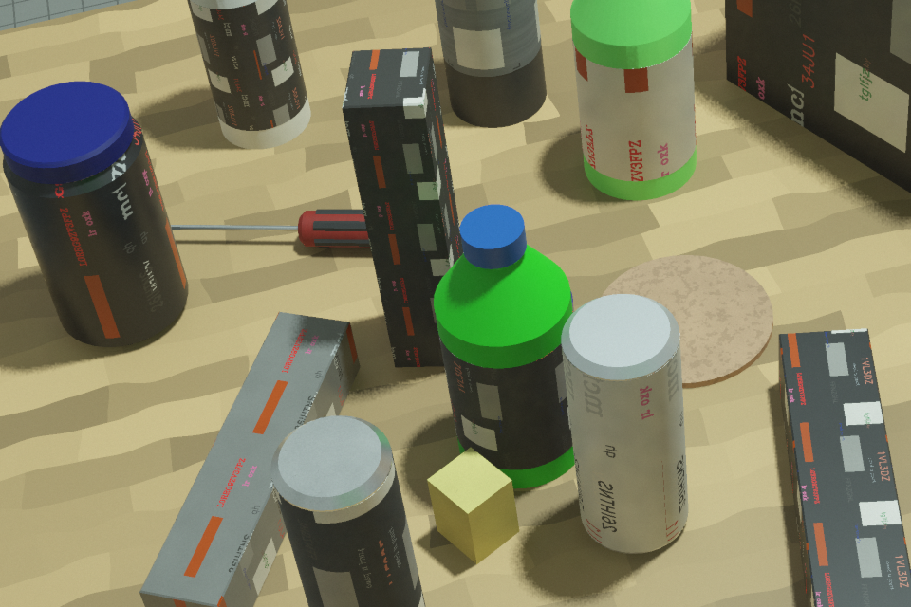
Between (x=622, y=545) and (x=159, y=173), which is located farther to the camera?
(x=159, y=173)

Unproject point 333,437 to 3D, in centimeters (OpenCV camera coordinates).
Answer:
(-5.3, 5.8, 83.6)

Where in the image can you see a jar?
(94, 212)

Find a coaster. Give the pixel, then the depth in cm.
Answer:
(706, 312), 104.2 cm

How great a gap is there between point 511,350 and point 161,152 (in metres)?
0.377

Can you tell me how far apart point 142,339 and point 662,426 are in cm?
33.5

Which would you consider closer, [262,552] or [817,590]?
[817,590]

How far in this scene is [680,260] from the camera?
3.516ft

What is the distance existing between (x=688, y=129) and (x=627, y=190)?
1.94 inches

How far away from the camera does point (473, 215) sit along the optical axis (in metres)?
0.899

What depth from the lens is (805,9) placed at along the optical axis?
108.1 centimetres

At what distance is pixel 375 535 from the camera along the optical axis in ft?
2.737

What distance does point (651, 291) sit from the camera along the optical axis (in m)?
1.057

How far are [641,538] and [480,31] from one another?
344mm

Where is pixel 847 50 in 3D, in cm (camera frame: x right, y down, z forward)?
(21.7, -14.0, 107.0)

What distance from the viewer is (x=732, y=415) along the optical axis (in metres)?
0.994

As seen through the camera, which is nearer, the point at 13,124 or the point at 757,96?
the point at 13,124

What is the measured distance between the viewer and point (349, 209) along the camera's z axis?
3.738 ft

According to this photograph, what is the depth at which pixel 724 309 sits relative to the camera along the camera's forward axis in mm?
1042
